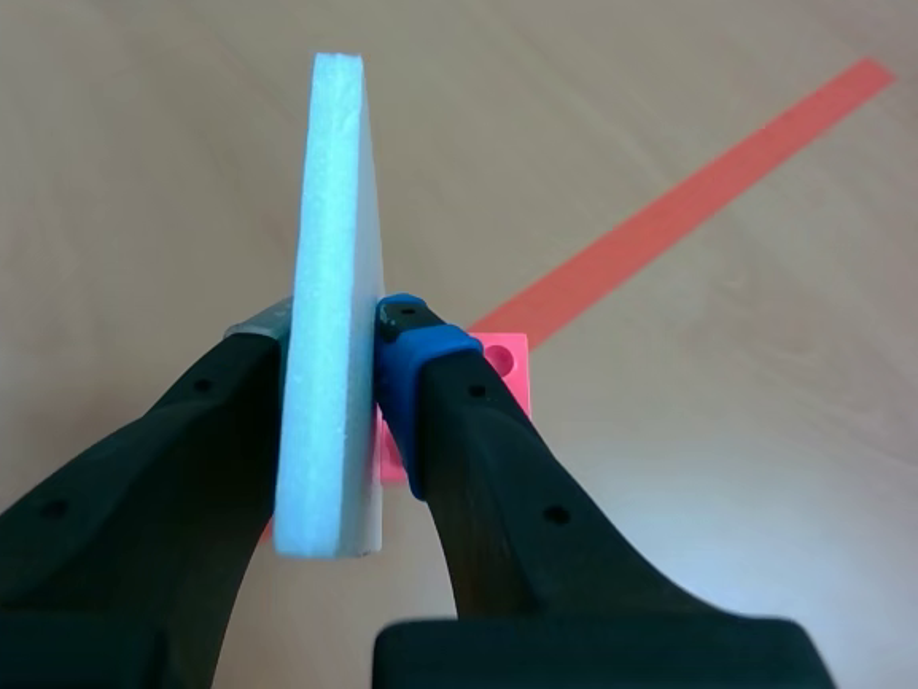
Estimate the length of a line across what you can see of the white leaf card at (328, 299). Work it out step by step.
Actual size ≈ 7.1 cm
Endpoints: (327, 557), (330, 53)
Apparent size = √((330 - 327)² + (557 - 53)²) = 504 px
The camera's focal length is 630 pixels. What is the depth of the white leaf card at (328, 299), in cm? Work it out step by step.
Depth = focal length × actual size / apparent size = 630 × 7.1 / 504 = 8.9 cm
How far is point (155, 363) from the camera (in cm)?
20.5
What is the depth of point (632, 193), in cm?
27.0
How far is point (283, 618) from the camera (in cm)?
17.5
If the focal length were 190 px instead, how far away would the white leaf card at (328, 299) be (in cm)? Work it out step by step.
Depth = focal length × actual size / apparent size = 190 × 7.1 / 504 = 2.7 cm
